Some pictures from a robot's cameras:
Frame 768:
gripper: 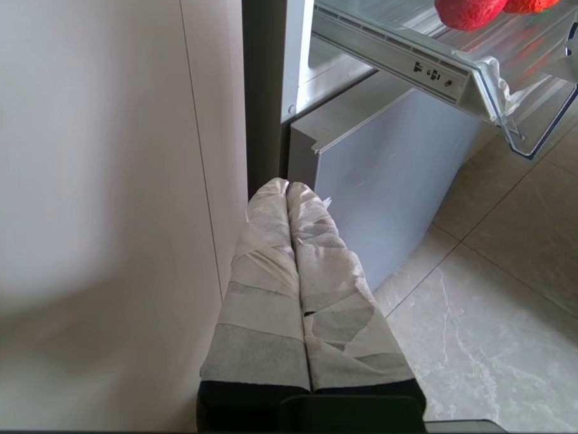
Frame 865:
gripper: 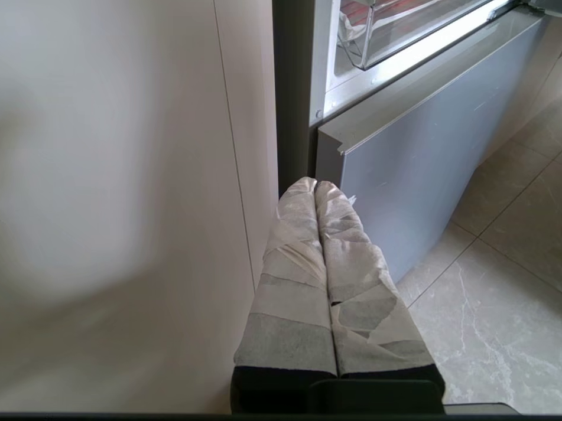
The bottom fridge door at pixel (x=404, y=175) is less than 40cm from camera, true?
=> No.
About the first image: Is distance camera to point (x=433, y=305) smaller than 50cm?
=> No.
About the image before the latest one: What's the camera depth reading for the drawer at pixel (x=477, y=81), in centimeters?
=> 38.6cm.
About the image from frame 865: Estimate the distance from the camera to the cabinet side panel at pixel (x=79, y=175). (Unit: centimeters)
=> 33.1cm.
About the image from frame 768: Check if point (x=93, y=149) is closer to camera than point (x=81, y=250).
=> Yes.
